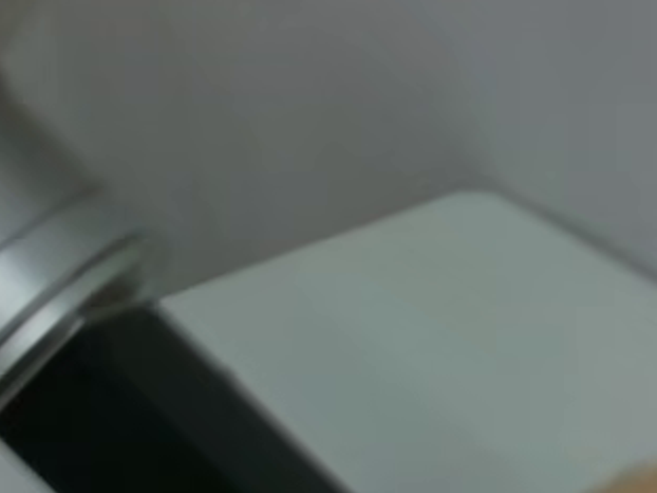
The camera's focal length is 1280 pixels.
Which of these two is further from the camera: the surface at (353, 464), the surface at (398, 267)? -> The surface at (398, 267)
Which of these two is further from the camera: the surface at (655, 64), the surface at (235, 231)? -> The surface at (235, 231)
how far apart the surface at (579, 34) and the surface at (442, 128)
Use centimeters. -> Around 16.3 centimeters
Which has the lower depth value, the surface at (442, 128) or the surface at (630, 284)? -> The surface at (630, 284)
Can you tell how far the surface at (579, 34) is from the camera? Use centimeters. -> Around 64.0 centimeters
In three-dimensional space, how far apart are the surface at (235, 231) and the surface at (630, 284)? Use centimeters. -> Around 49.9 centimeters
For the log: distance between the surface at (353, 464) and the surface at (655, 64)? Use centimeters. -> Around 23.1 centimeters
